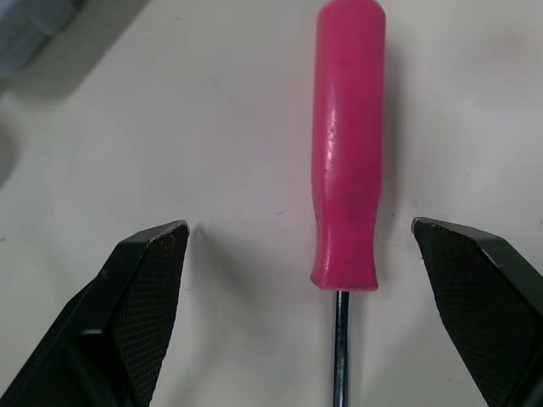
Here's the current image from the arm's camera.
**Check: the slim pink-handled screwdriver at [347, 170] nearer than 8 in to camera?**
yes

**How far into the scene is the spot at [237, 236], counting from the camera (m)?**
around 0.11 m

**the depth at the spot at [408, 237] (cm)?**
around 11 cm

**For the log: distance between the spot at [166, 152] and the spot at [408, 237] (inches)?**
around 3 in

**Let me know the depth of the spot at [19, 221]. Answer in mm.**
around 107 mm

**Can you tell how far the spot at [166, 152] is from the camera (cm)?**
around 11 cm

